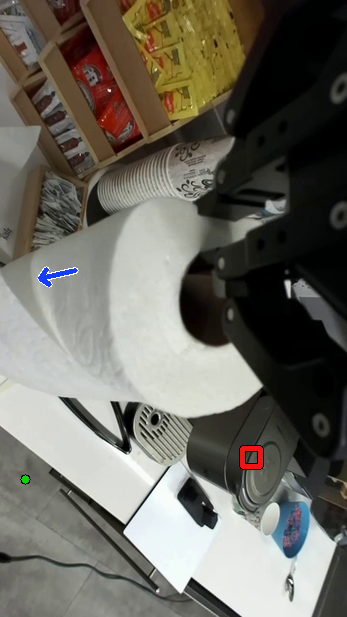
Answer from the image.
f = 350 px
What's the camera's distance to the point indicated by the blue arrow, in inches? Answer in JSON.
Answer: {"answer_in": 6.5}
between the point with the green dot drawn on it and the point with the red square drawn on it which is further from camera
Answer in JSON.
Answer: {"answer": "point with the green dot drawn on it"}
